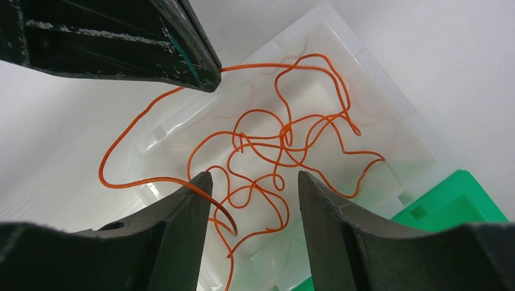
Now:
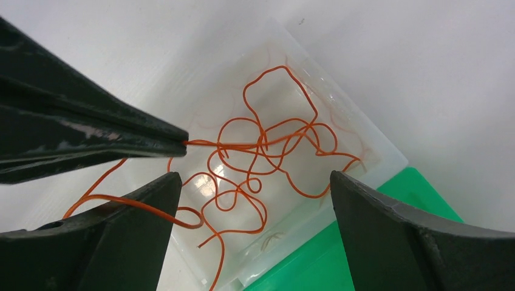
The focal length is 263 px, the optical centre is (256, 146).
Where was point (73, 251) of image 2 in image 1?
on the gripper
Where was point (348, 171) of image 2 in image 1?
[369, 172]
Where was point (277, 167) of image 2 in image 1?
[299, 163]
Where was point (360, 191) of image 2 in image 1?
on the gripper
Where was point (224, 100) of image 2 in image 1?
[242, 85]
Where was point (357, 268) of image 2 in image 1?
on the gripper
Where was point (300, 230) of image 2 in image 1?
hidden
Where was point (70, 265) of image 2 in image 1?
on the gripper
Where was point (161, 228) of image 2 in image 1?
on the gripper
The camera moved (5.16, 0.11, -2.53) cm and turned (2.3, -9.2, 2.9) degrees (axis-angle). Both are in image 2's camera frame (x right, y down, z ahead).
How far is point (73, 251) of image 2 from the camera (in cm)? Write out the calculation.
Match in image 1: it moves with the camera, so can't triangulate
Estimated depth ≈ 6.3 cm
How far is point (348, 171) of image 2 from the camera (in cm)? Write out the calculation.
Match in image 1: (369, 172)
Lens distortion: small
Without the rotation = (369, 172) rotated by (-2.3, 9.2, -2.9) degrees = (426, 178)
Parallax in x = 426 - 348 = 78 px
Pixels from centre = 426 - 256 = 170 px
Depth = (focal length × move right - pixels from centre × move ahead) / parallax = (263 × 5.16 - 170 × (-2.53)) / 78 = (1357.08 - (-430.1)) / 78 = 1787.18 / 78 = 22.9 cm
